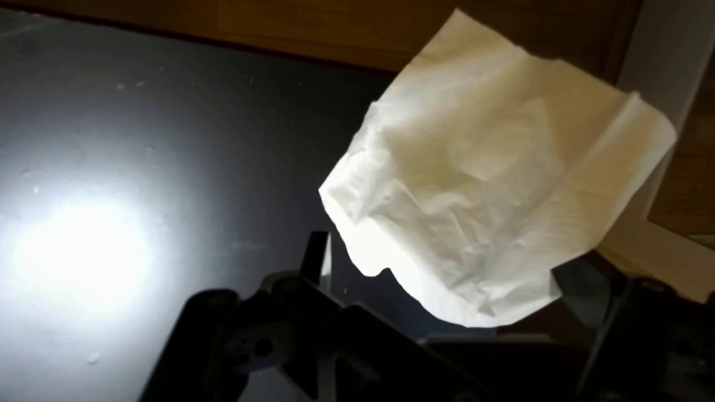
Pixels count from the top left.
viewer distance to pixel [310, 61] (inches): 9.2
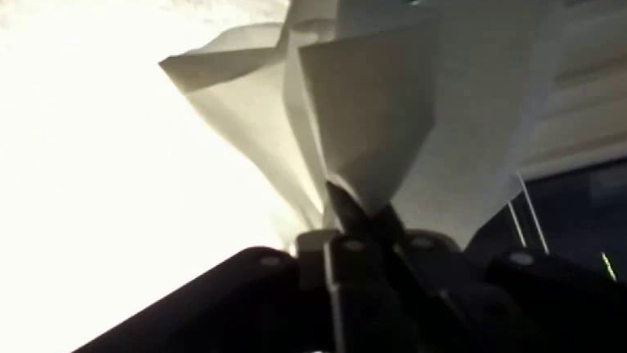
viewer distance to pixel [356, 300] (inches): 4.0
